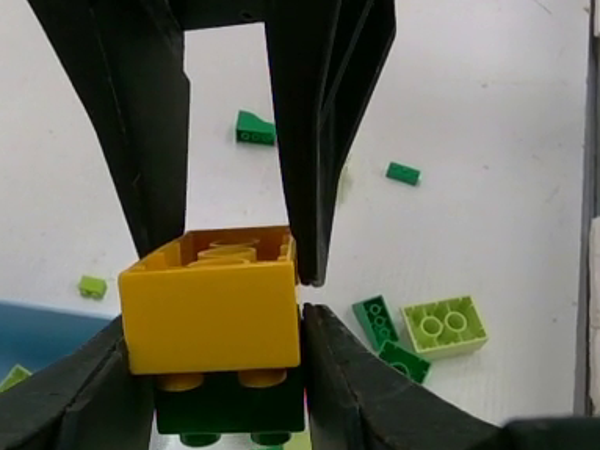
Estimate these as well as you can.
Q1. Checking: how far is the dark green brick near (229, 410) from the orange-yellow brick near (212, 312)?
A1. 2.4 centimeters

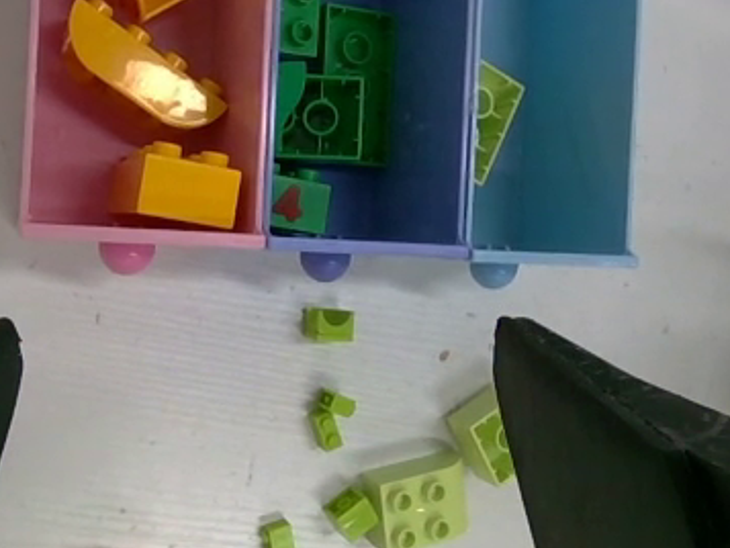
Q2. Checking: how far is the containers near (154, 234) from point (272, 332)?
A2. 10.6 centimeters

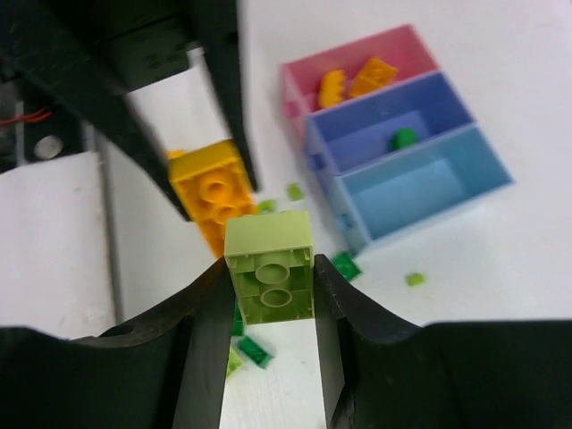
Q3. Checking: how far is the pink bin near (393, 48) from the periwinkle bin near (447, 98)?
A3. 10.1 centimeters

